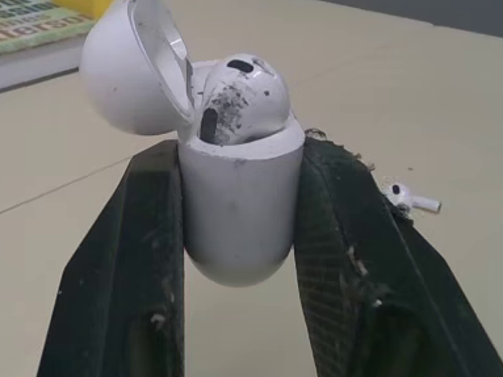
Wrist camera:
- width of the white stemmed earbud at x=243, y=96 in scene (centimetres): 1.3
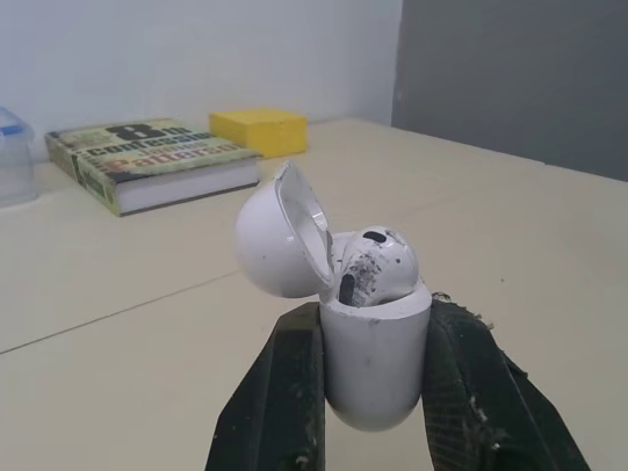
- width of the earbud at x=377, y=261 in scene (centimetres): 1.3
